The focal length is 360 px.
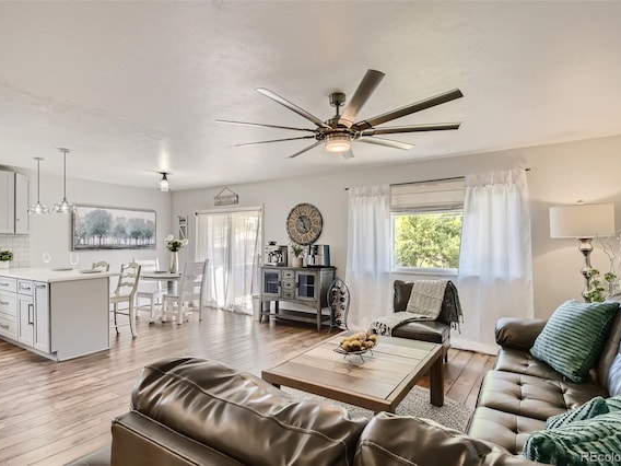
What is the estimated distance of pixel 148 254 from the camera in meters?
7.15

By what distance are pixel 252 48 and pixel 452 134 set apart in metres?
2.39

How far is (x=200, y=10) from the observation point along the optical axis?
167 centimetres

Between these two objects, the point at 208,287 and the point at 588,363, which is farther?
the point at 208,287

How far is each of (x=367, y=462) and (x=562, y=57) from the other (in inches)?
99.1

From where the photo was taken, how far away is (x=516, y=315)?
4.11m

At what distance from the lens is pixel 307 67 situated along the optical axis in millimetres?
2217

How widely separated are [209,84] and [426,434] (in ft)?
7.99

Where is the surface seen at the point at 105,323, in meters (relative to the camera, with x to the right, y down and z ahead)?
(-2.40, 1.06, 4.18)

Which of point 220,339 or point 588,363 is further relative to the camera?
point 220,339

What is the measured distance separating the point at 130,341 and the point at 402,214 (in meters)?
3.92

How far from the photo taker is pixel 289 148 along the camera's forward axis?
4.14 m

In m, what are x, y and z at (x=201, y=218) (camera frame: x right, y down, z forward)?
(-2.19, -0.30, 7.22)

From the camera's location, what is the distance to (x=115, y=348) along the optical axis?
4248 mm

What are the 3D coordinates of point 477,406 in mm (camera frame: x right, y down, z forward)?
(880, 916, 1933)

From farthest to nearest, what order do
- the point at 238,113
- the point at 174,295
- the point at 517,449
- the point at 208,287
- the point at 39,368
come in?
the point at 208,287
the point at 174,295
the point at 39,368
the point at 238,113
the point at 517,449

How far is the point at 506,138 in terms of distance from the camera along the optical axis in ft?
12.6

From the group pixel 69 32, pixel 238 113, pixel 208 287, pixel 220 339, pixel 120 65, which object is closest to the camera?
pixel 69 32

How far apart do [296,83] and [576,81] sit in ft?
6.22

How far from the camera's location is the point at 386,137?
3.67 m

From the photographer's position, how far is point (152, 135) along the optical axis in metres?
3.59

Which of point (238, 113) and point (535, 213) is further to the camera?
point (535, 213)

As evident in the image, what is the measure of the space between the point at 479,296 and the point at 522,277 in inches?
19.9
